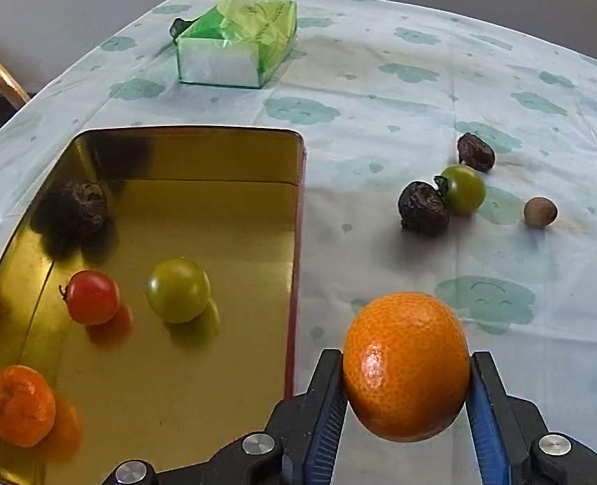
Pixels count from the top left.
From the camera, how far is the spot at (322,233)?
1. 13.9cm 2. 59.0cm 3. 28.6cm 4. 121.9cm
3
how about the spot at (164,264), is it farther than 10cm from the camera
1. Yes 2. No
1
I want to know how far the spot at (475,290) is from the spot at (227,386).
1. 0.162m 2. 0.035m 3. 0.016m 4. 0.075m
1
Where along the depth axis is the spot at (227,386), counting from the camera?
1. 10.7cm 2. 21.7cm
2
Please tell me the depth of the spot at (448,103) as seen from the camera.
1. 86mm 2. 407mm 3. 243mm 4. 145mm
2
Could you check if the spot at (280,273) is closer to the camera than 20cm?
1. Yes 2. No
2
